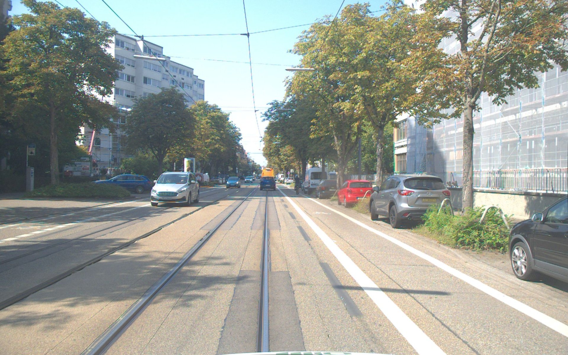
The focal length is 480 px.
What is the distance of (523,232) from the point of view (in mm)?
7820

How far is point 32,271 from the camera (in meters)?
7.38

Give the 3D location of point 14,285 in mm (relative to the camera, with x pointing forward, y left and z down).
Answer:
(6493, 3724, 1429)

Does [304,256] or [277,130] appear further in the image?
[277,130]

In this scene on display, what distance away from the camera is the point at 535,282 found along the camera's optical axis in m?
7.39

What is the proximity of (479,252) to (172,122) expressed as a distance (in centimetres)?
4575

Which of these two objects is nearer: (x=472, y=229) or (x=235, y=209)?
(x=472, y=229)

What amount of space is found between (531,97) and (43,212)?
2780cm

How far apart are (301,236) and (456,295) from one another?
5.95 metres

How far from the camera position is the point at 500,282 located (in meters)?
7.40

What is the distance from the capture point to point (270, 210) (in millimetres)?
20513

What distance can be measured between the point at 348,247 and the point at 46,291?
246 inches

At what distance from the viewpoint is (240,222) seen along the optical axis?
50.4 ft

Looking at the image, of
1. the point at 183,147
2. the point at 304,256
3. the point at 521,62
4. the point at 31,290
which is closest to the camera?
the point at 31,290

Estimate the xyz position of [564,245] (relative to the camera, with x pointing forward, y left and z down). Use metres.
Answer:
(6.75, -3.89, 0.96)

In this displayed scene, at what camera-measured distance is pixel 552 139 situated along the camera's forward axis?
90.1ft

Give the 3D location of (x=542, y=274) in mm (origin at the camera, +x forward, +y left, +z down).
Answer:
(7546, -4009, 1513)

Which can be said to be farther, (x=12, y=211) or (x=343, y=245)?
(x=12, y=211)

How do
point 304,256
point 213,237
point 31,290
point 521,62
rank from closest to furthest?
point 31,290 < point 304,256 < point 213,237 < point 521,62

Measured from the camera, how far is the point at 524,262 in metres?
7.84

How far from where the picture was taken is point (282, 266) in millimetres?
8030

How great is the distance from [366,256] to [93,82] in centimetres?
2404

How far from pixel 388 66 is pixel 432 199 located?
7593 millimetres
